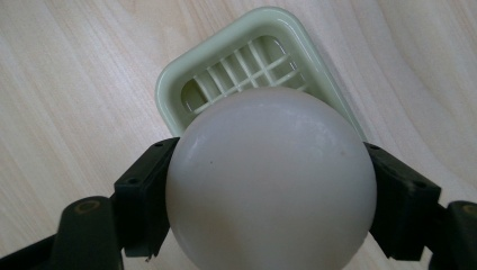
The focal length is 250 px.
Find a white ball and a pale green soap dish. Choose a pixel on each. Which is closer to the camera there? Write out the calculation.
White ball: at (270, 189), depth ≈ 7.1 cm
Pale green soap dish: at (260, 53), depth ≈ 13.6 cm
Depths: 7.1 < 13.6
Closer: white ball
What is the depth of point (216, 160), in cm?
7.1
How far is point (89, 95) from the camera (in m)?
0.17
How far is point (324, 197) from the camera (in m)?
0.07
